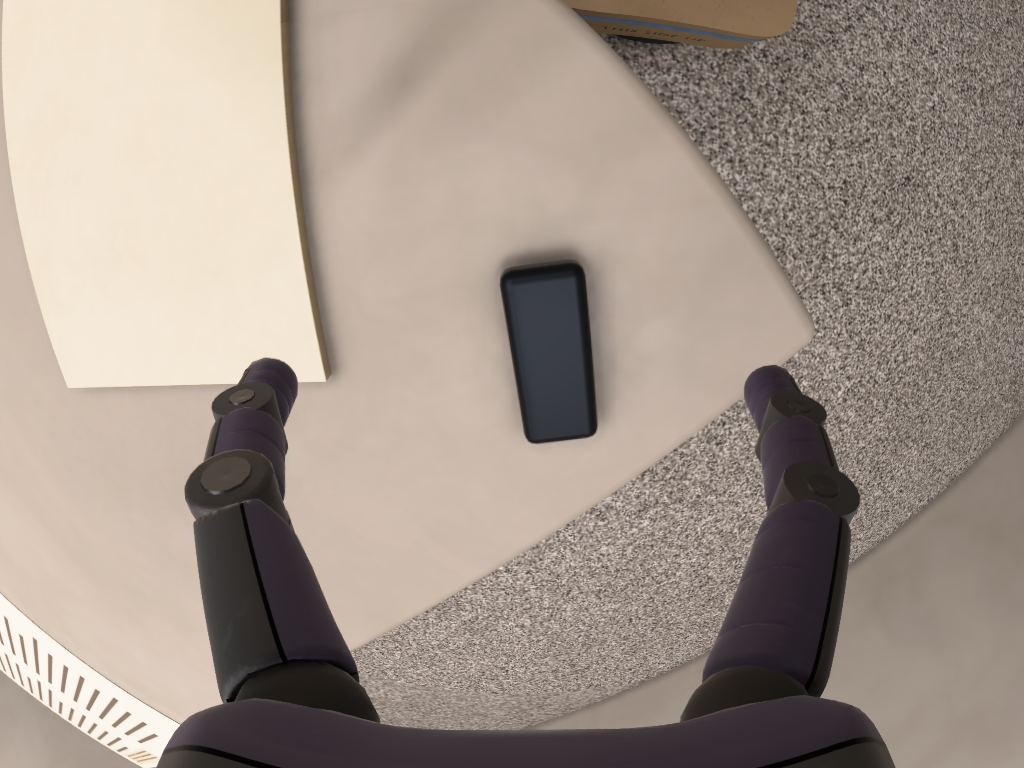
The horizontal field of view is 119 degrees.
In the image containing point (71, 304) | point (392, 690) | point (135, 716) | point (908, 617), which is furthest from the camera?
point (392, 690)

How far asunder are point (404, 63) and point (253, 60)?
90mm

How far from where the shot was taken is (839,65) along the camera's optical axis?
2.624ft

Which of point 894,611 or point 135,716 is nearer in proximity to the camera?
point 135,716

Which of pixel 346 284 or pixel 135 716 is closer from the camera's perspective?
pixel 346 284

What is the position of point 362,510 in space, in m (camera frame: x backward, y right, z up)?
(-0.384, -0.123, -0.104)

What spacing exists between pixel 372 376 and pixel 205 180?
0.173 m

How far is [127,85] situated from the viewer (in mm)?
209

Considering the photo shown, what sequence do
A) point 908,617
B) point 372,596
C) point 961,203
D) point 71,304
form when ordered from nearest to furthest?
point 71,304
point 372,596
point 961,203
point 908,617

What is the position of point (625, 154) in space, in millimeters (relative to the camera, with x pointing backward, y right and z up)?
(-254, 64, 130)

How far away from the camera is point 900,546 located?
146.4 centimetres

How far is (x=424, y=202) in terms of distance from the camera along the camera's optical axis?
269mm

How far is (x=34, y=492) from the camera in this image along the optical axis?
40.8cm

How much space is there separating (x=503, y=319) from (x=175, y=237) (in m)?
0.228

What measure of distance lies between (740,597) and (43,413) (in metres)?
0.596

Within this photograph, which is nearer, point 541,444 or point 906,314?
point 541,444

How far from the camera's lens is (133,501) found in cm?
39.7

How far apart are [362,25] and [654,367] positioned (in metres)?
0.281

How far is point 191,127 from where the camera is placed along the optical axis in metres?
0.228

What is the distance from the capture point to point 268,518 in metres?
0.076

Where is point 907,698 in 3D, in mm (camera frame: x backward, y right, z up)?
(-1054, 1363, -1084)

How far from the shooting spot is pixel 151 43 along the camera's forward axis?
19.7cm

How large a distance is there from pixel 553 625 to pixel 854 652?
1.195 metres
